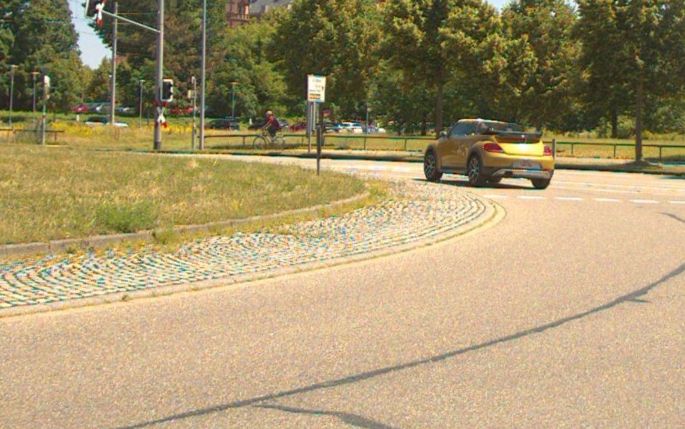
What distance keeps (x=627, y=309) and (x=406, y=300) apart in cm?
176

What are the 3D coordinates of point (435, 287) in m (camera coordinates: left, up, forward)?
(-0.79, -0.60, 11.28)

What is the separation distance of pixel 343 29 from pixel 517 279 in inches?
2286

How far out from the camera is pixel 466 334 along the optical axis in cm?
901

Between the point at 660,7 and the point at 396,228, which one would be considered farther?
the point at 660,7

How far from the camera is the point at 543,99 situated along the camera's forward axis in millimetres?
62197

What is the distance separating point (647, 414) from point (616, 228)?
37.1ft

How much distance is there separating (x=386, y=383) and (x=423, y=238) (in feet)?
25.6

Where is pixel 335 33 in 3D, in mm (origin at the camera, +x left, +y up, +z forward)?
(426, 9036, 69255)

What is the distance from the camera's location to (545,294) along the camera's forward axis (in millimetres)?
11159

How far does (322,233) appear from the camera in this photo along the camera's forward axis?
14.9 meters

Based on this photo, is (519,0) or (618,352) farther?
(519,0)

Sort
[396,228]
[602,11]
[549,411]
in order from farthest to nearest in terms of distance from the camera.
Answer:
[602,11], [396,228], [549,411]

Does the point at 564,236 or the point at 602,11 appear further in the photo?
the point at 602,11

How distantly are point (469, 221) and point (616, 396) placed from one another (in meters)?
10.5

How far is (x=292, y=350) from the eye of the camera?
824 cm

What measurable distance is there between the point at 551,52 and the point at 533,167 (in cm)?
3830

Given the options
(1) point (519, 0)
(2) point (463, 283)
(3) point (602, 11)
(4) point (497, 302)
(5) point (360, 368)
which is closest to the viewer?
(5) point (360, 368)

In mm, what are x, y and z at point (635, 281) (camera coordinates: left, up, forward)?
(-2721, -602, 12141)

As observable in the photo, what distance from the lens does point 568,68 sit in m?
62.2

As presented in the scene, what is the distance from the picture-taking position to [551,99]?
207 ft

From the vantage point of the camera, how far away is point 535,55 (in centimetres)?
5691

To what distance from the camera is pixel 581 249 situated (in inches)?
581
